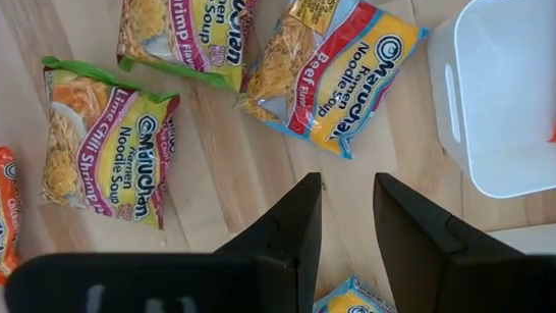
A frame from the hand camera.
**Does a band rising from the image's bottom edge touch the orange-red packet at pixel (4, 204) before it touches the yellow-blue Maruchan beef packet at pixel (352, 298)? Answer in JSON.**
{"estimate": "no"}

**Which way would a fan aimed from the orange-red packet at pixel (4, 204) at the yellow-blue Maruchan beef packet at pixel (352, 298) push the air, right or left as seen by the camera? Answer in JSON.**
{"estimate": "right"}

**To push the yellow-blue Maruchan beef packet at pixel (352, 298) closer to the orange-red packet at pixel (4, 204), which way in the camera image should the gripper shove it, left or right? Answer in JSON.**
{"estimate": "left"}

